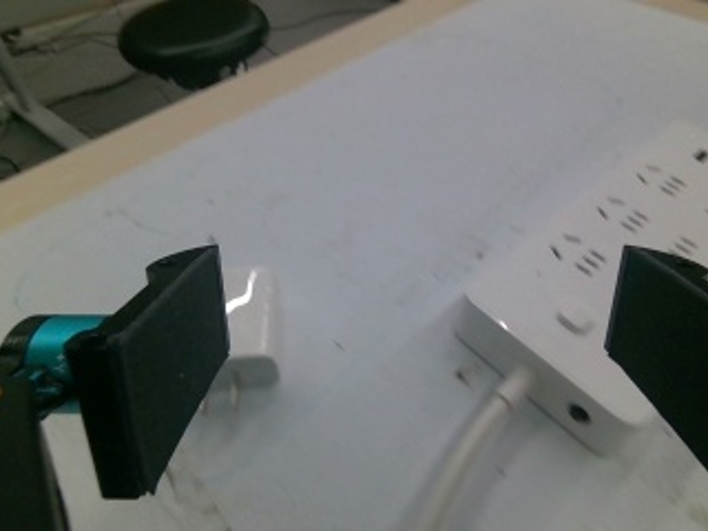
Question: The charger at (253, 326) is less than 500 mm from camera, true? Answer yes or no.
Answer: yes

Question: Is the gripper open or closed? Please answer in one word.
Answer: Open

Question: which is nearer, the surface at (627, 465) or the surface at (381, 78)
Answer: surface at (627, 465)

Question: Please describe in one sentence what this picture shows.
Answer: Two dark gripper jaws are positioned over a whitish tabletop holding a white power strip with a cord and a small white plug-in charger, with a black-topped stool in the background.

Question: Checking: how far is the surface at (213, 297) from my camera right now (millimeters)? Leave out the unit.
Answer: 97

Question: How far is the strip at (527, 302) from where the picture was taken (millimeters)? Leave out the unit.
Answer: 205

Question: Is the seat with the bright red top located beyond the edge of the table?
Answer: The seat beyond the edge of the table has a black top, not a bright red one.

